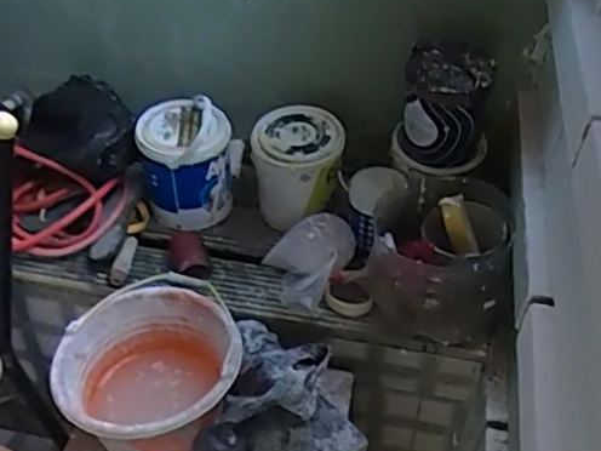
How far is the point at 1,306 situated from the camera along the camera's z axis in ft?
4.191

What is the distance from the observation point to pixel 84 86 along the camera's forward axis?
4.682 feet

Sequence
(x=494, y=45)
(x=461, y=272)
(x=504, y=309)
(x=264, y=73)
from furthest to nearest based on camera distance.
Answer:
(x=264, y=73), (x=494, y=45), (x=504, y=309), (x=461, y=272)

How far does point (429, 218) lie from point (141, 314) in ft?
1.649

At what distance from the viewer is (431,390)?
4.208ft

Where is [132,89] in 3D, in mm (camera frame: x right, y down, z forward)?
(-348, -283, 1499)

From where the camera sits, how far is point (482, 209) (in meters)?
1.184

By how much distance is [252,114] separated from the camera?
153.3 cm

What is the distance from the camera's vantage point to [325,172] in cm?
129.2

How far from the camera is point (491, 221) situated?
1180 mm

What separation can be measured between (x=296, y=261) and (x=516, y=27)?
570 mm

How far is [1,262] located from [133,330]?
26.3 centimetres

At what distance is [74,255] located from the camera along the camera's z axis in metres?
1.329

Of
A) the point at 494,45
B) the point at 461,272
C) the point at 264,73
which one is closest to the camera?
the point at 461,272

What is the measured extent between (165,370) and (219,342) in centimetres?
10.8

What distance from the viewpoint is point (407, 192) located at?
48.87 inches

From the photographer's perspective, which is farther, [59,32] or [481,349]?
[59,32]

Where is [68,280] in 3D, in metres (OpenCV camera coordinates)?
(-0.419, 0.100, 1.298)

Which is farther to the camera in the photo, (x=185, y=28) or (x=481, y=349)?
(x=185, y=28)

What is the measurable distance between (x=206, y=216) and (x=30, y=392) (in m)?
0.498

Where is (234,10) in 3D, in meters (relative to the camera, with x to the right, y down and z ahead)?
(-0.128, -0.418, 1.402)

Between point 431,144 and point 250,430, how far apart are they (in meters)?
0.569

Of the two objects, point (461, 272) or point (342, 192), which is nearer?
point (461, 272)
